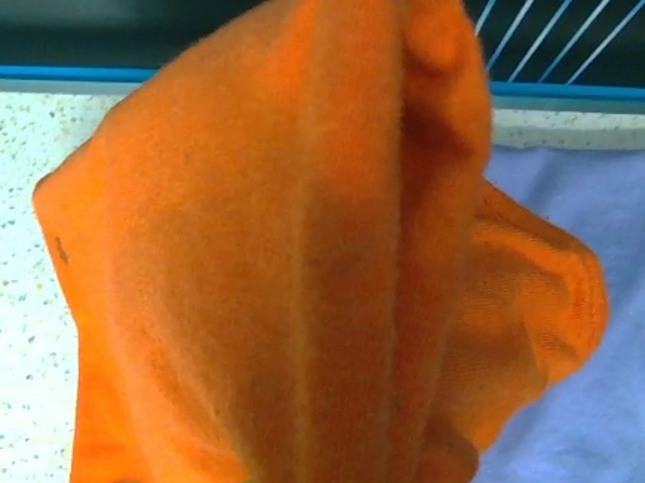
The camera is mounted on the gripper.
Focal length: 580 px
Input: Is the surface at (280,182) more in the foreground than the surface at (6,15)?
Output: Yes.
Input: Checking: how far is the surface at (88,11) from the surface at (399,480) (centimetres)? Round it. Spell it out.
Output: Twenty-eight centimetres.
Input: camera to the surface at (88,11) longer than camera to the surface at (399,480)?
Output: Yes.
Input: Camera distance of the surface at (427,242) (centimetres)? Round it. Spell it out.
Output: Ten centimetres.
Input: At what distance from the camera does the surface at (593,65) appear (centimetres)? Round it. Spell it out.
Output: Thirty-four centimetres.
